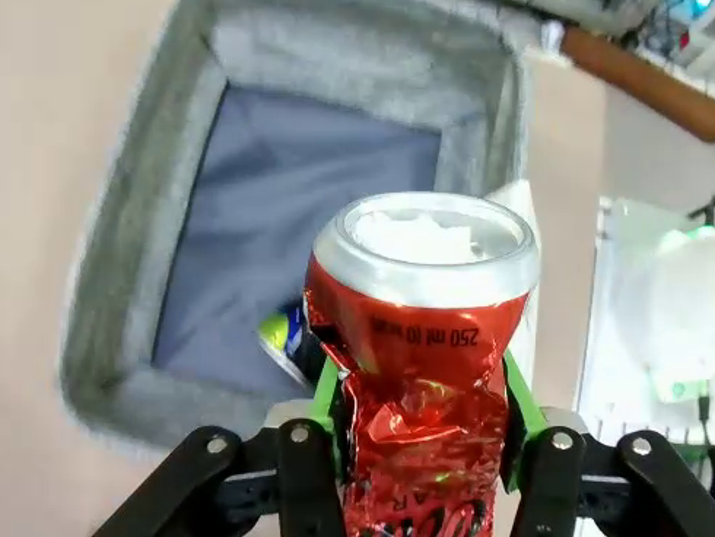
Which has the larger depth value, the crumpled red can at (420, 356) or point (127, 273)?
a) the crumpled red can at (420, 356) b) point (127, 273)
b
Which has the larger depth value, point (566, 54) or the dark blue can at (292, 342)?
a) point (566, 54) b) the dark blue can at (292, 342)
a
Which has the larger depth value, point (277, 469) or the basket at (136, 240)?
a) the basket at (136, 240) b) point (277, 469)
a
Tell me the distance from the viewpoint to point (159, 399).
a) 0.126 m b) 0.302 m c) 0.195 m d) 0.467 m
b
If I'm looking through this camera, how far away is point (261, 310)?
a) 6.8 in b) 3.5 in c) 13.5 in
c
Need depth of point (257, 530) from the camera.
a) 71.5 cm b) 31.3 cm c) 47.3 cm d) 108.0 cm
b
